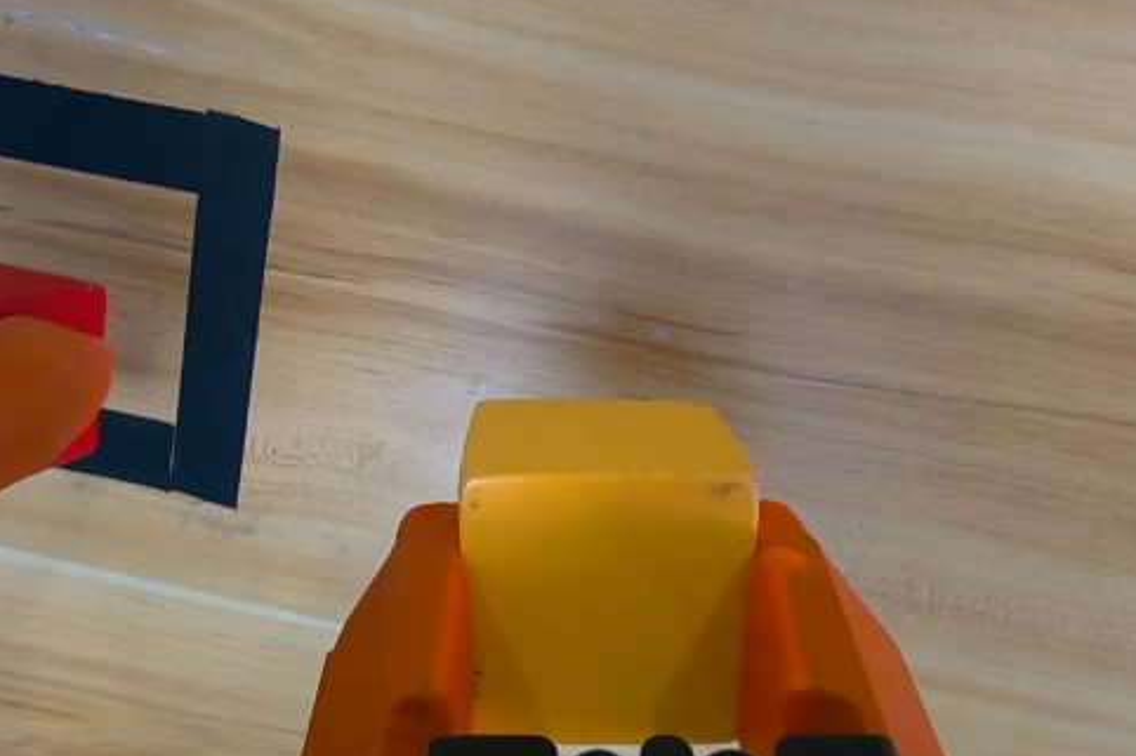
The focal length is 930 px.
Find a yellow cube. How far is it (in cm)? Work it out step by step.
Location: (611, 512)
Edge pixels: (470, 572), (745, 572)
Size in pixels = 745 - 470 = 275 px
Physical size ≈ 3.9 cm
Depth = focal length * physical size / size in pixels = 930 * 3.9 / 275 = 13.2 cm
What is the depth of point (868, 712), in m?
0.099
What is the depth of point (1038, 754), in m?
0.258
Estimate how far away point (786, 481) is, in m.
0.244
